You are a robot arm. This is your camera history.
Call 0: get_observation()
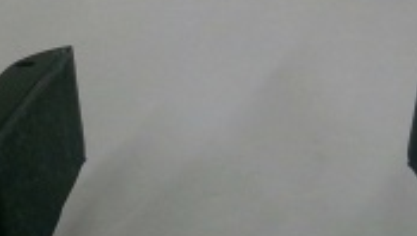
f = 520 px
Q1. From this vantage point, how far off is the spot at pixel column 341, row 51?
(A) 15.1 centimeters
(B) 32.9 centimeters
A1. A

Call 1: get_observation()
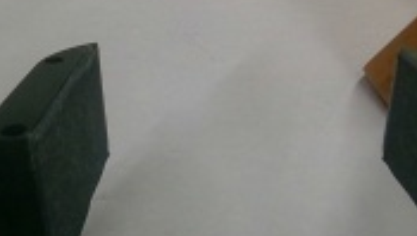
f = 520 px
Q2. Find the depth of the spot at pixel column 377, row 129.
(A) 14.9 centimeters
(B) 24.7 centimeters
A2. A

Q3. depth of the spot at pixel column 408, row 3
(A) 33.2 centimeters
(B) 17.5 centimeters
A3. B

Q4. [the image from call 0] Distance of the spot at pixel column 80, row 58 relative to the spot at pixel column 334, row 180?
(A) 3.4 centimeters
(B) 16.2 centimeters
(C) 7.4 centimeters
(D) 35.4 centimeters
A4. C

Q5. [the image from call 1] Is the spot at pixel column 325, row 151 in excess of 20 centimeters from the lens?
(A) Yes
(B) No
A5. B

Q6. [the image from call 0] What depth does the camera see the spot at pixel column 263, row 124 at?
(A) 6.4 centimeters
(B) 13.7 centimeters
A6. B

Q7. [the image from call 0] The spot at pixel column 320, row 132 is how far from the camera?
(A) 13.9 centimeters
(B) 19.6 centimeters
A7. A

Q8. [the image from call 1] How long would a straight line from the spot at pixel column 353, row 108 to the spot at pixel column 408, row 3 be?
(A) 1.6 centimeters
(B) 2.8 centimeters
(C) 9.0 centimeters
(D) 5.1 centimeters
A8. D

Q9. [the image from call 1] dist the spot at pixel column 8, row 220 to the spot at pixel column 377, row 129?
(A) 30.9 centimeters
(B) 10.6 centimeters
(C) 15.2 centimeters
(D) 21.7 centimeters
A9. B

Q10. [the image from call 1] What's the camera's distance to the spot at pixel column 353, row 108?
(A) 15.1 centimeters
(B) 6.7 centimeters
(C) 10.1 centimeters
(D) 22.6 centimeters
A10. A

